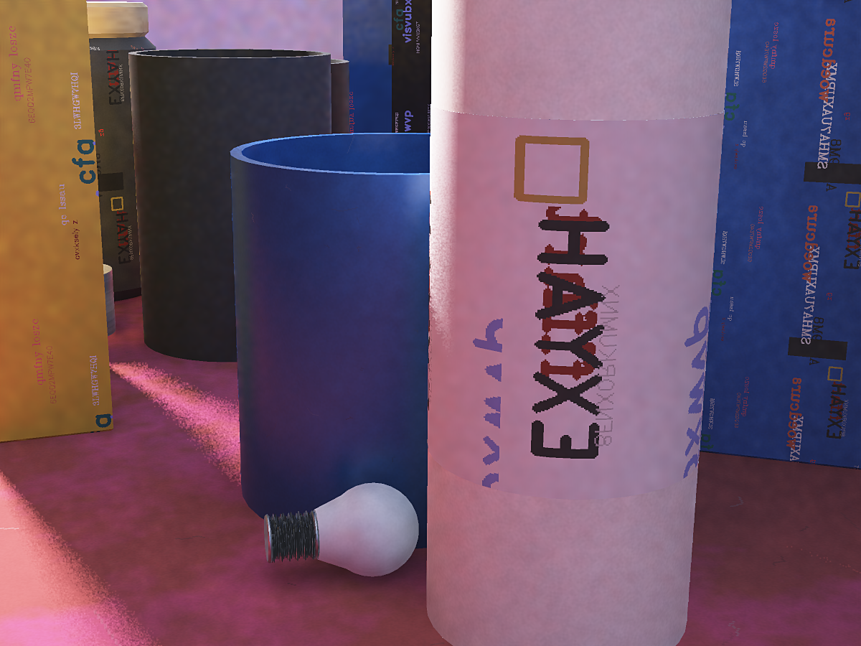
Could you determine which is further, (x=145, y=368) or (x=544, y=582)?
(x=145, y=368)

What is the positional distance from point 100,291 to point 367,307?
4.81 inches

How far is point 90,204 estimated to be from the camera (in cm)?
36.9

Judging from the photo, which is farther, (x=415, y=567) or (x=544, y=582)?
(x=415, y=567)

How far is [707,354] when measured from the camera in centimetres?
36.7

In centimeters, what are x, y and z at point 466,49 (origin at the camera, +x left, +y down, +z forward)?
(-0.7, -5.2, 22.8)

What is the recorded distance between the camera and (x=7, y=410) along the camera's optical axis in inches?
14.77

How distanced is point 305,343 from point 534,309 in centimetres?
8.6

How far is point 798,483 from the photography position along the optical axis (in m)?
0.352

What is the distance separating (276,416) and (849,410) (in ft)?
0.563

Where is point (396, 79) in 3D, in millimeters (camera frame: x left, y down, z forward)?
(16, -116, 573)

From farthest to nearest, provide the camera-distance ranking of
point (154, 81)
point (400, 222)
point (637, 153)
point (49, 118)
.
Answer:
1. point (154, 81)
2. point (49, 118)
3. point (400, 222)
4. point (637, 153)

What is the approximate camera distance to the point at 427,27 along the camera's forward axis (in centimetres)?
56.3

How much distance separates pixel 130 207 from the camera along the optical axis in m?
0.543

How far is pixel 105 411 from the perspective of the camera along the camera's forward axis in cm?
38.6

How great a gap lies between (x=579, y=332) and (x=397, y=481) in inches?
3.53

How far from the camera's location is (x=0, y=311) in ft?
1.204
